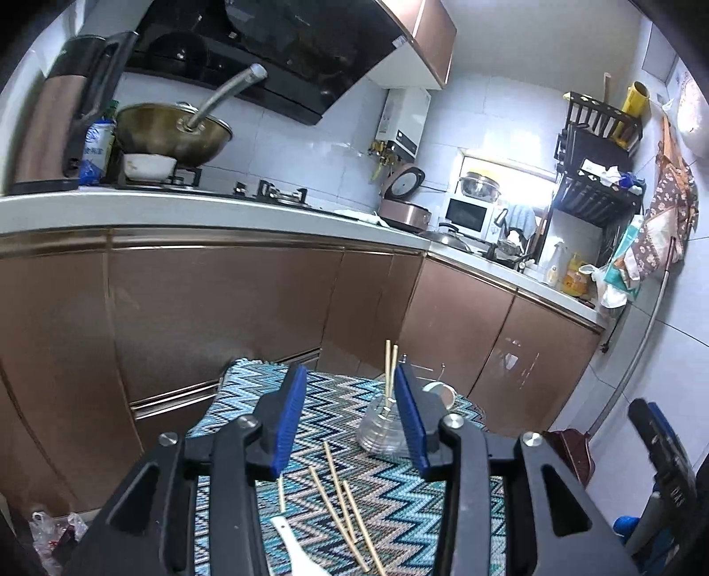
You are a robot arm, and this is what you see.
From where this photo was taken, how far away is pixel <313, 480>? Use a full sentence. Relative to the camera, pixel <313, 480> sits at a depth of 340 millimeters.
Pixel <465, 271> — depth? Tell me briefly. Along the camera's viewing axis, pixel <465, 271> is 1105 millimeters out.
Is pixel <271, 379> further back in the scene than pixel <565, 391>? Return a boolean. false
How far does pixel <511, 199> lie from the point of view of this shot? Use a full sentence. From the viewpoint of this photo, pixel <511, 199> is 1459 millimeters away.
Say how far pixel <271, 379> is from pixel <465, 271>. Tell me briefly. The estimated distance from pixel <465, 271> to pixel <271, 379> is 916 millimeters.
How far is pixel <427, 266> from me, looking through this camera? Use a full sentence. From the viewpoint of this photo, pixel <427, 266> is 1204 millimeters away.
Estimate the distance between the camera and pixel <507, 347>. Tell me briefly. Along the camera's viewing axis, pixel <507, 347> is 1019 millimeters out.
